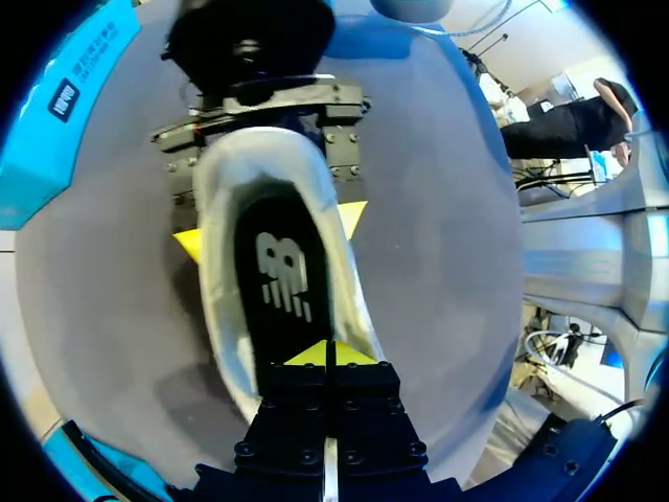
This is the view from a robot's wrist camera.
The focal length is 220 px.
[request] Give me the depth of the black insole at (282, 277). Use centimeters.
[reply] 13.2
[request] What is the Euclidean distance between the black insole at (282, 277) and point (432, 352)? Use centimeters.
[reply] 18.8
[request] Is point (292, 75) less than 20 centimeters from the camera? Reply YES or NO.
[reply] YES
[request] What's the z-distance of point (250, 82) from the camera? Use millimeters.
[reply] 84
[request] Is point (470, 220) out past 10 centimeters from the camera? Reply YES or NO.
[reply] YES
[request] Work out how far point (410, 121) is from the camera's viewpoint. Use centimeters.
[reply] 20.5
